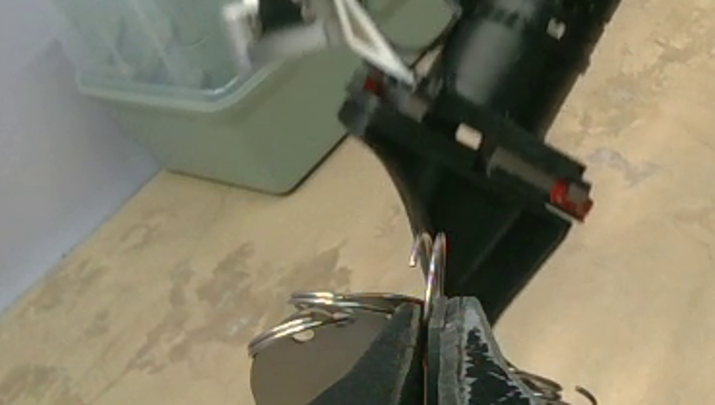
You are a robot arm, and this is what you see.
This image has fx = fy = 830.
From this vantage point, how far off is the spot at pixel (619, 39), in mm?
689 millimetres.
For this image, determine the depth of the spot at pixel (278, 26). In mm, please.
308 millimetres.
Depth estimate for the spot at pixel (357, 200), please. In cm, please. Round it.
67 centimetres.
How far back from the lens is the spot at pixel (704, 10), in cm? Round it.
67 centimetres.
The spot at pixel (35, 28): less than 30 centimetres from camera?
No.
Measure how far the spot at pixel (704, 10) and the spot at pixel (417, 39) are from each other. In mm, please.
260 millimetres.
